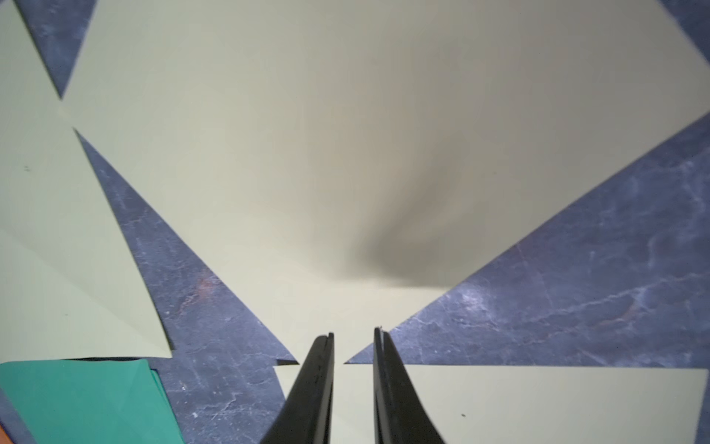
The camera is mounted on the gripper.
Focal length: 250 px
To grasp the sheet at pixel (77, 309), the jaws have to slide left.
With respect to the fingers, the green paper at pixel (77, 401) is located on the left.
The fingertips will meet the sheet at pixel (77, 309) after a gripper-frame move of 0.188 m left, 0.042 m down and 0.061 m forward.
